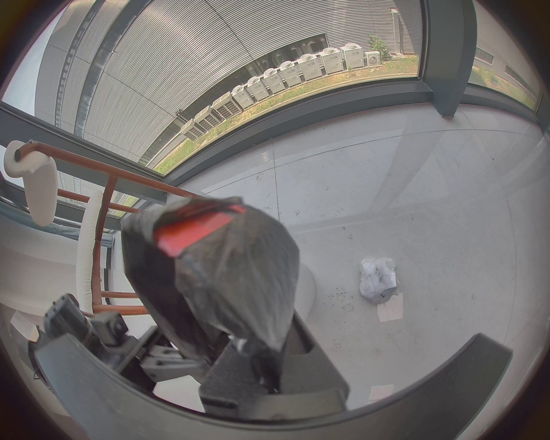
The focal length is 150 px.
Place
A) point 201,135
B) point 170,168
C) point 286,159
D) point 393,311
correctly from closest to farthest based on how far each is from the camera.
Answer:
point 393,311 → point 286,159 → point 201,135 → point 170,168

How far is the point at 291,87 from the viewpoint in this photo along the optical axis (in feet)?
1.38

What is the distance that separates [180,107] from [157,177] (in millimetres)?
535

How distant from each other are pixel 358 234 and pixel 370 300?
16.5cm

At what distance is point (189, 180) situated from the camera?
0.73 metres

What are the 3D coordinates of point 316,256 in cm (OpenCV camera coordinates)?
(11.2, 9.7, 38.6)

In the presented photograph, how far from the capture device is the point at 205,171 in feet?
2.21

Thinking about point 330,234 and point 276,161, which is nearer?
point 330,234

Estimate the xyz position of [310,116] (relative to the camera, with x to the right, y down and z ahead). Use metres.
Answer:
(0.121, -0.350, 0.433)

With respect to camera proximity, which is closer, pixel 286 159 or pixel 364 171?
pixel 364 171

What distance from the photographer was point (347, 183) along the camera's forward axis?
15.09 inches

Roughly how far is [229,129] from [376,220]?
2.129ft

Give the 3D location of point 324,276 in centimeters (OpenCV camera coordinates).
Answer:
(13.1, 14.7, 36.6)

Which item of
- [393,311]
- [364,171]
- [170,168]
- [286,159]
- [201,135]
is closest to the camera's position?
[393,311]

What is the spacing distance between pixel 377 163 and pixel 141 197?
117.7 centimetres

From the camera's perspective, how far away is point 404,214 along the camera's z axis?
30.3 centimetres

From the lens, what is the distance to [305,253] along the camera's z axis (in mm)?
400

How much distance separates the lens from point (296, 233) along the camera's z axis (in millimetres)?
424

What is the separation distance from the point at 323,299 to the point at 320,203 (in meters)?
0.26

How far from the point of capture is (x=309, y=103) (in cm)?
42.8

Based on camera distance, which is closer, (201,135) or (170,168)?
(201,135)

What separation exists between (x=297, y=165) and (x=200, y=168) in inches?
18.86

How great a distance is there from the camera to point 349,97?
0.37m
